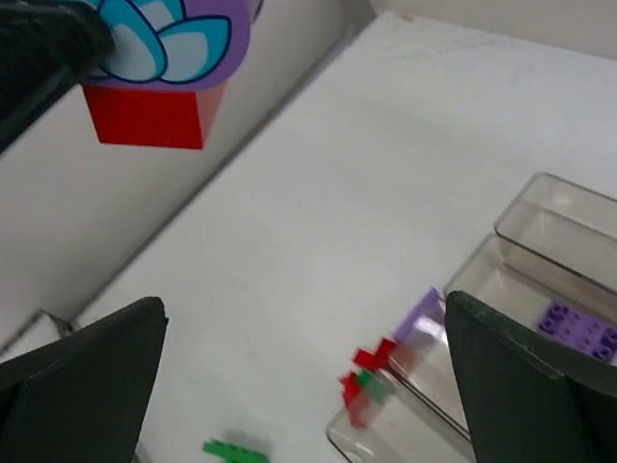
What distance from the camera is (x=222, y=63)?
127 mm

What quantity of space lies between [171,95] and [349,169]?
1.729 ft

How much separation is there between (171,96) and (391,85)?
61.7 cm

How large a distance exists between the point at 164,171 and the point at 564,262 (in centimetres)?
61.6

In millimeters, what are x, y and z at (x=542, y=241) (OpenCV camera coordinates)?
(235, 11, 481)

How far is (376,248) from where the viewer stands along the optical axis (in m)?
0.564

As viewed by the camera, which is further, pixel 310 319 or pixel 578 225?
pixel 310 319

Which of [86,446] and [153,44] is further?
[153,44]

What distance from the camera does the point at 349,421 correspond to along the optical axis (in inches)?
18.34

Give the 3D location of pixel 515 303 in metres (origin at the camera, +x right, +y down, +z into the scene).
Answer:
(0.199, 0.069, 0.460)

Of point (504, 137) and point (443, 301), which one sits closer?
point (443, 301)

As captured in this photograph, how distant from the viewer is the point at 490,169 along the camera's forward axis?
55.4cm

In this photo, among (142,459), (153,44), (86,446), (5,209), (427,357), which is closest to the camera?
(86,446)

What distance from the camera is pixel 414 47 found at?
727 mm

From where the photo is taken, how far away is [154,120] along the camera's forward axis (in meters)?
0.140

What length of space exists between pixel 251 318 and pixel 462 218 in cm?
27.1

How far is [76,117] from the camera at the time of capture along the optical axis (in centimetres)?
68.5

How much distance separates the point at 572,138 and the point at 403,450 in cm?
37.7

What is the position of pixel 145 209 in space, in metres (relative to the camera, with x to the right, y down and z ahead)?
(-0.273, -0.036, 0.824)

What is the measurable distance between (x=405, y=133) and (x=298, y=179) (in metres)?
0.158

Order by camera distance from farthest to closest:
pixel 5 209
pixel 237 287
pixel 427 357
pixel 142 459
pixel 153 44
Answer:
pixel 5 209
pixel 237 287
pixel 142 459
pixel 427 357
pixel 153 44

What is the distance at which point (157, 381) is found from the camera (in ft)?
1.948

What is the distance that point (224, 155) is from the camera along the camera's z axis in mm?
881
